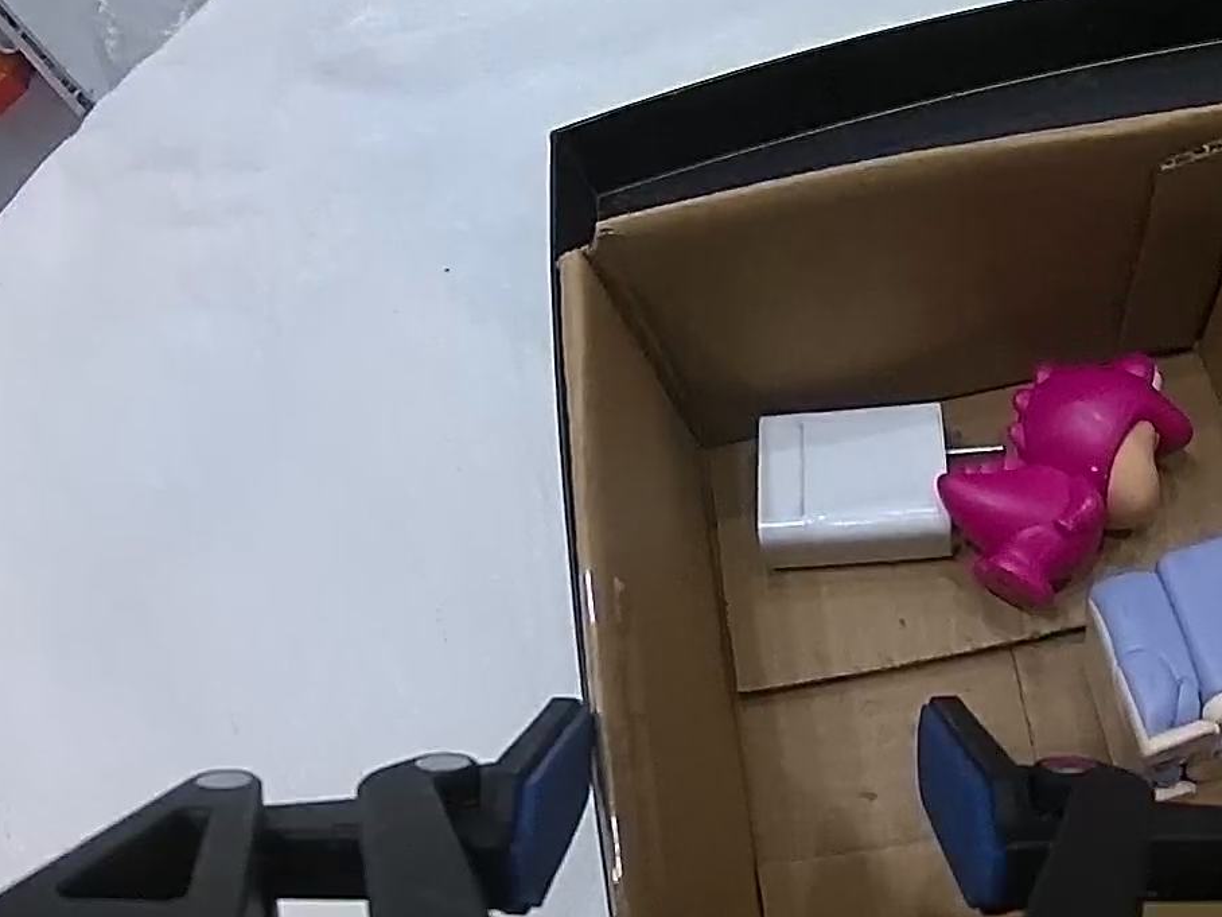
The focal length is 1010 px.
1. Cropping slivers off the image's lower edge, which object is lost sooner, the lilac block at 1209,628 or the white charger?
The lilac block.
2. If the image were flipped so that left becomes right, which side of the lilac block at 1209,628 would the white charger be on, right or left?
Right.
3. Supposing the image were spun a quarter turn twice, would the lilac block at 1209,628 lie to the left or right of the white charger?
Left.
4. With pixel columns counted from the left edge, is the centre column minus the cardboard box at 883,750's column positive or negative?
Negative.
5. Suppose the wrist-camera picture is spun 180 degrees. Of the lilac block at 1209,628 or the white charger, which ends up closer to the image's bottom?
The white charger.
